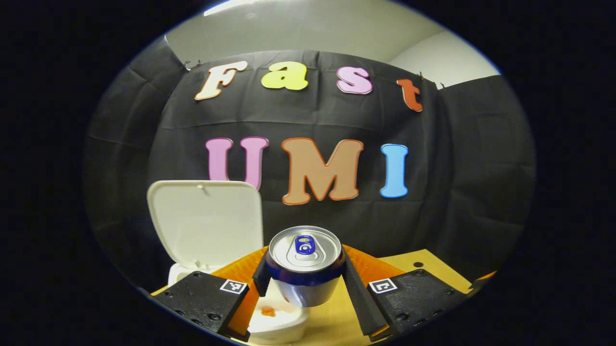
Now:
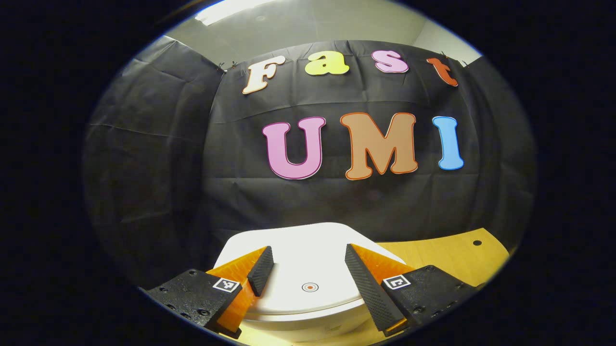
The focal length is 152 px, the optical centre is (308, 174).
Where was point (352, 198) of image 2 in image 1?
[288, 221]
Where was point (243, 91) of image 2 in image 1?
[196, 97]
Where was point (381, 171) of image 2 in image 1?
[319, 197]
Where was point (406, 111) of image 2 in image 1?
[354, 138]
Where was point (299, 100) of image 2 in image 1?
[246, 116]
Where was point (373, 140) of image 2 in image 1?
[314, 167]
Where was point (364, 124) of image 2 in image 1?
[306, 150]
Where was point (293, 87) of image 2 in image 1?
[244, 99]
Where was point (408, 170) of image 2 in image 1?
[347, 197]
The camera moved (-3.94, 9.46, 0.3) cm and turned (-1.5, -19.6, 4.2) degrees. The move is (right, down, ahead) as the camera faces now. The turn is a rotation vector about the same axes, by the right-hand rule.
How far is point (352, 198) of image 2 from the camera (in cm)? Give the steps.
In image 1: (288, 221)
Lens distortion: too large to triangulate
Depth by eye: about 60.6 cm
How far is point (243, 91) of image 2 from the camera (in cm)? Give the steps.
In image 1: (196, 97)
Lens distortion: too large to triangulate
Depth by eye: about 69.2 cm
